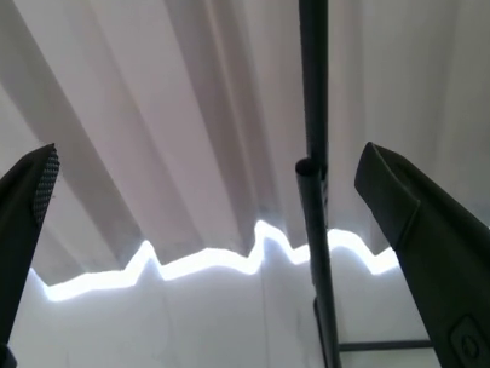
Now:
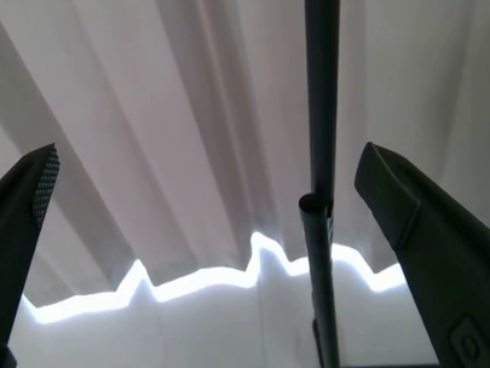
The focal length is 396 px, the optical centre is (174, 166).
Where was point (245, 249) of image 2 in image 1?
[248, 237]
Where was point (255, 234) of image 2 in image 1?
[259, 222]
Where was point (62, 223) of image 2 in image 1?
[74, 203]
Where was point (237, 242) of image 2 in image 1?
[240, 229]
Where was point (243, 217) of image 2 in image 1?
[247, 204]
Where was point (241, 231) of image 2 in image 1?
[244, 219]
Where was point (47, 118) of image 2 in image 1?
[60, 101]
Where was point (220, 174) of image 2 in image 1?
[225, 158]
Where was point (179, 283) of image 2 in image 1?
[185, 262]
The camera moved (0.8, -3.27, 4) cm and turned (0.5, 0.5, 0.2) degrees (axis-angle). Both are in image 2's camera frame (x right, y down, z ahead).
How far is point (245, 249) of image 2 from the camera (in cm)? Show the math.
In image 1: (248, 237)
Lens distortion: small
With the camera's turn undone = (248, 237) rotated by (-0.5, -0.5, -0.2) degrees = (245, 240)
Shift in y = 240 - 249 = -9 px, too small to triangulate
Depth by eye ≈ 112.4 cm
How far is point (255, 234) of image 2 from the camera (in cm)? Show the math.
In image 1: (259, 222)
Lens distortion: small
With the camera's turn undone = (259, 222) rotated by (-0.5, -0.5, -0.2) degrees = (256, 225)
Shift in y = 225 - 234 = -9 px, too small to triangulate
Depth by eye ≈ 112.8 cm
